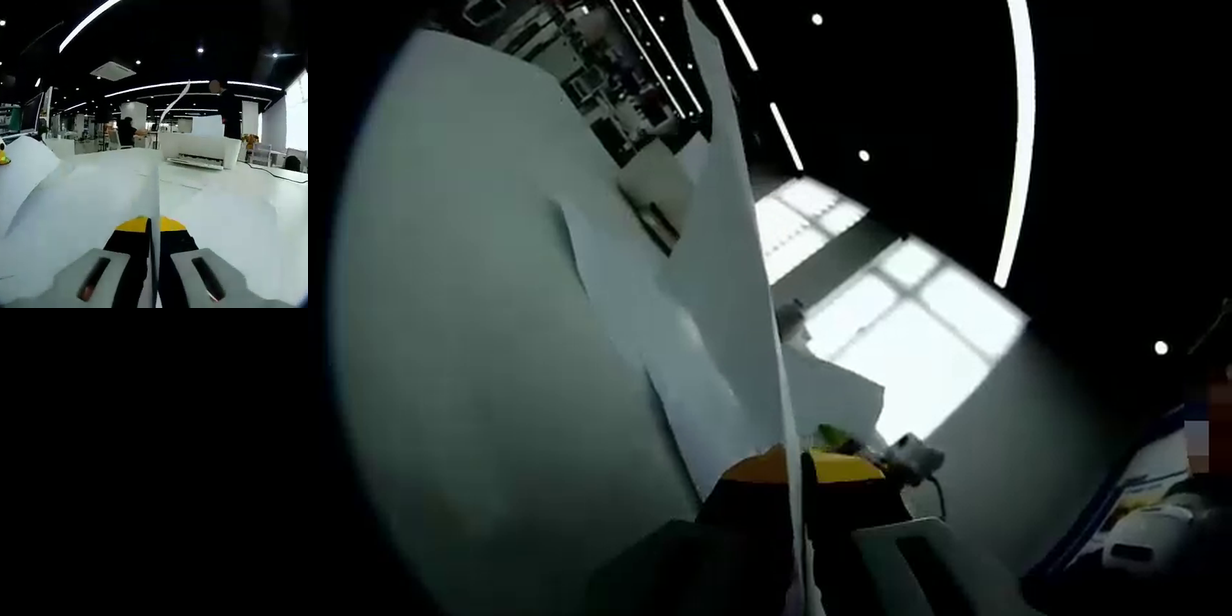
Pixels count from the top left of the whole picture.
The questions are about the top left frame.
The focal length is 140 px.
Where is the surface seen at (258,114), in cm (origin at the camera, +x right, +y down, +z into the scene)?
(422.7, -160.6, 409.3)

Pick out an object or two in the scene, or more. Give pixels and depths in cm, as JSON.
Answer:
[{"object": "boxy white printer", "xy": [200, 149], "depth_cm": 64.7}]

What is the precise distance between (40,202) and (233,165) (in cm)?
72.6

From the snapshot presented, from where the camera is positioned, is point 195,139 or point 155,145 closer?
point 195,139

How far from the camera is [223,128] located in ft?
2.696

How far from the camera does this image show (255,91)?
3594mm

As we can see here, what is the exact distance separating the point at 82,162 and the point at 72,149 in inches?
64.80

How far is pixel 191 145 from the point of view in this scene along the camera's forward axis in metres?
0.661

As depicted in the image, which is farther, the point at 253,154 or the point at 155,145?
the point at 155,145

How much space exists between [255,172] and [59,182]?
78.8cm

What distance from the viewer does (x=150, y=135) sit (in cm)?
376.4

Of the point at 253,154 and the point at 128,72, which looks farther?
the point at 128,72

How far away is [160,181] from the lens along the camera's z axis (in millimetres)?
398

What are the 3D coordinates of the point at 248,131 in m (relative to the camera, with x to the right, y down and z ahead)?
(3.732, -0.906, 4.324)

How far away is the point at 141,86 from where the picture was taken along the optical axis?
4452 mm

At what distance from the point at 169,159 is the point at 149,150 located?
1.487ft

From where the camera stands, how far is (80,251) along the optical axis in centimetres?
11.5

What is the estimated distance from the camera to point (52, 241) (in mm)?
114
